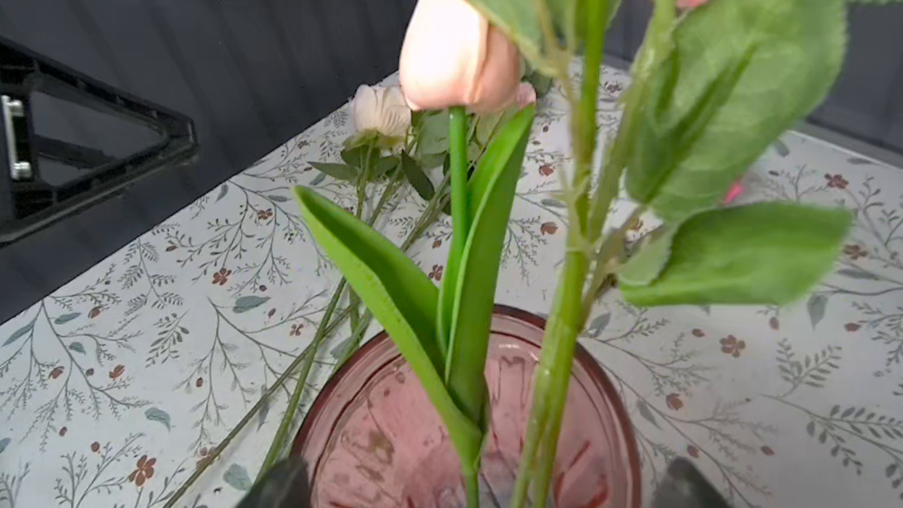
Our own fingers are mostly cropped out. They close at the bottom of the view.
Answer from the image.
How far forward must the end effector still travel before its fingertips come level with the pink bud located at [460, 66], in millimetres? about 77 mm
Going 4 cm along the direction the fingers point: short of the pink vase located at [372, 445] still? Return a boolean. true
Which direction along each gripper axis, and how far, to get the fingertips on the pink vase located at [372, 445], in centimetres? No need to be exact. 3 cm left, then 7 cm down, then 6 cm forward
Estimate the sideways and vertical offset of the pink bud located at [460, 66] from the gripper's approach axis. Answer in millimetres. 4 mm left, then 46 mm up
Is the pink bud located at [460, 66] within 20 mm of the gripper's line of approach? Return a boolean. false
